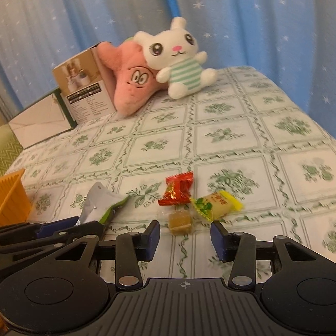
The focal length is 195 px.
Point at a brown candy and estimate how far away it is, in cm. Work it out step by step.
Position in the image: (180, 222)
Opposite edges: (179, 210), (181, 234)
Size in pixels = √((181 - 179)² + (234 - 210)²) = 24 px
Physical size ≈ 2.3 cm
Distance = focal length · physical size / size in pixels = 195 · 2.3 / 24 = 18.7 cm
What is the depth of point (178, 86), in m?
0.359
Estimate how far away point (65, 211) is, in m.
0.237
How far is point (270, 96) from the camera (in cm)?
31.2
